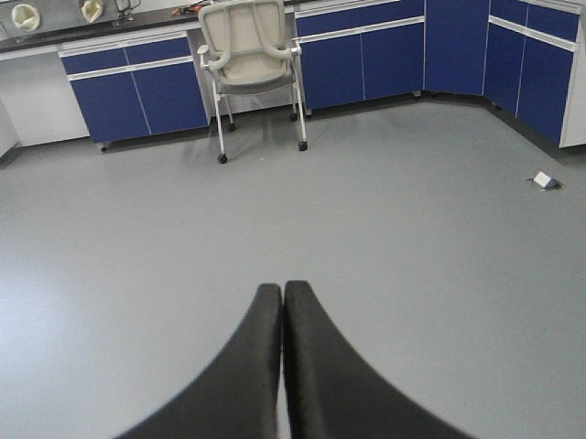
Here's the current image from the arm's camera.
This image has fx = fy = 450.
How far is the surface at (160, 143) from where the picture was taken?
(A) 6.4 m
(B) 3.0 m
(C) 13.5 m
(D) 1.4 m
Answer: B
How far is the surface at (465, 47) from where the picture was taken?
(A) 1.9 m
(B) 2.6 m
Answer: B
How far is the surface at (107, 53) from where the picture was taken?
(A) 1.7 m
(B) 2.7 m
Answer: B
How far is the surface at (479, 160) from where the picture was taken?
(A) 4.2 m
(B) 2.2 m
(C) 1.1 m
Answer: B
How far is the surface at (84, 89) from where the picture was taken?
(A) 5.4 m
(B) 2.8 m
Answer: B
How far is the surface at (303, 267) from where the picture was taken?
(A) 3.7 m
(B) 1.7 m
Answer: B
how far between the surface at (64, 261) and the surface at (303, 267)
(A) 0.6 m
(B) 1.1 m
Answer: B
